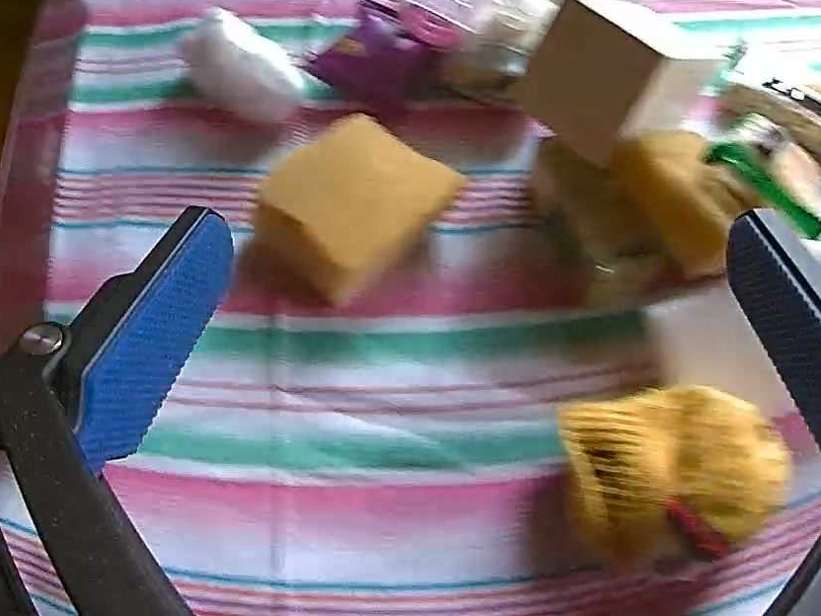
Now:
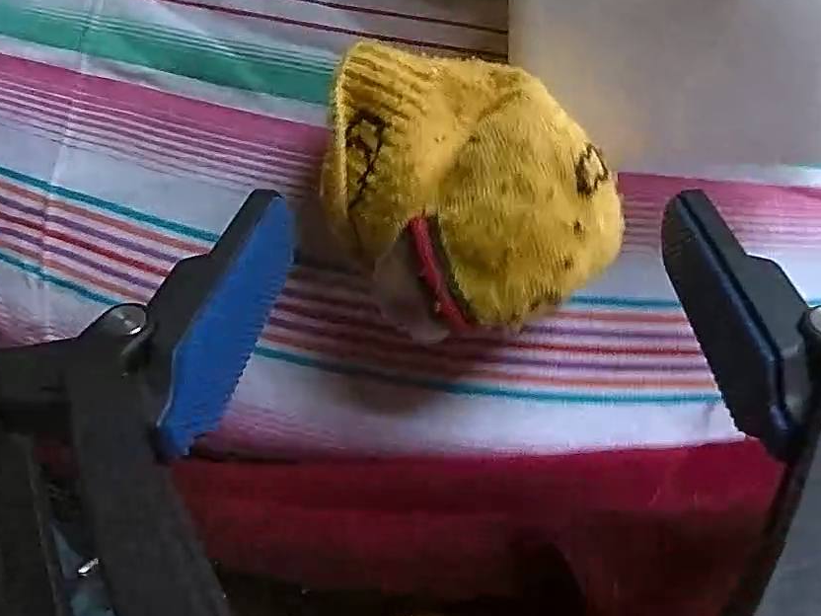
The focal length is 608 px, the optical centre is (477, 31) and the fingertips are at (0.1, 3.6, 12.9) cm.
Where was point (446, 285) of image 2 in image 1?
[707, 530]
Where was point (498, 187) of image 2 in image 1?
[728, 458]
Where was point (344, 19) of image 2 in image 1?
[518, 393]
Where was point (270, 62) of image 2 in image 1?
[469, 441]
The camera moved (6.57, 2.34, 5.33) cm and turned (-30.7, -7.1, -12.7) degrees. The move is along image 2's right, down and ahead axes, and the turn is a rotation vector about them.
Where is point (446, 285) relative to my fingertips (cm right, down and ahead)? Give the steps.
In image 1: (707, 530)
Lens distortion: too large to triangulate
Depth ~ 11.6 cm
Right of the camera ~ -0.6 cm
Down from the camera ~ 5.2 cm
From the fingertips = (right, down, depth) - fingertips = (-0.6, 5.2, 11.6) - (0.1, 3.6, 12.9) = (-0.7, 1.6, -1.3) cm
Between the fingers? maybe
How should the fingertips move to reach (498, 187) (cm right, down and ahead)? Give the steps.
In image 1: (728, 458)
Lens distortion: too large to triangulate
Depth ~ 12.0 cm
Right of the camera = (x - centre x) * depth / focal length = (498 - 477) * 12.0 / 608 = 0.4 cm
Down from the camera = (y - centre y) * depth / focal length = (187 - 31) * 12.0 / 608 = 3.1 cm
From the fingertips = (right, down, depth) - fingertips = (0.4, 3.1, 12.0) - (0.1, 3.6, 12.9) = (0.3, -0.5, -0.9) cm
Between the fingers? yes
